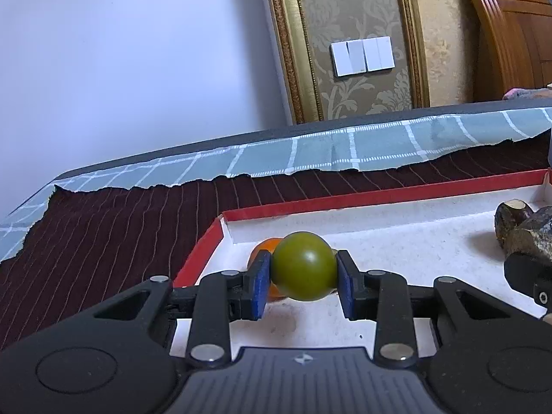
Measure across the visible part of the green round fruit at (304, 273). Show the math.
Physical size ≈ 3.2 cm
Edge pixels: (304, 231), (304, 301)
Size in the image = 301 - 231 = 70 px
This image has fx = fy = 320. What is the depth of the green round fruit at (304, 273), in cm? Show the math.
Depth = focal length * physical size / size in the image = 320 * 3.2 / 70 = 14.6 cm
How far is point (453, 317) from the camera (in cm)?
7.0
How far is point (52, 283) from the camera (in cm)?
26.4
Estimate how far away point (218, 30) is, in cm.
78.2
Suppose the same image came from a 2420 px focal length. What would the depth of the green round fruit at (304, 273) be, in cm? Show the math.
Depth = focal length * physical size / size in the image = 2420 * 3.2 / 70 = 110.6 cm
